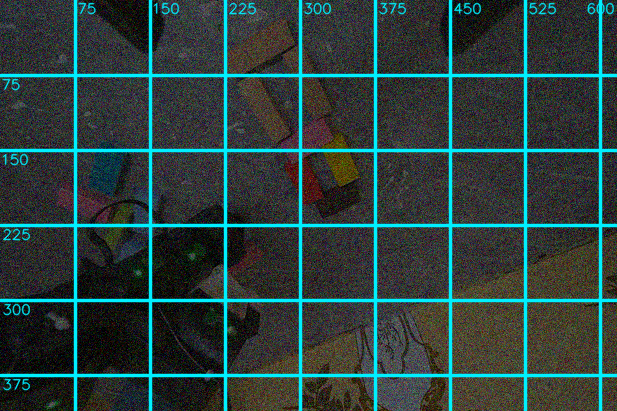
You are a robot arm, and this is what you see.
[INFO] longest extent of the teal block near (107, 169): 63 mm.
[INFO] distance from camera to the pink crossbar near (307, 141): 349 mm.
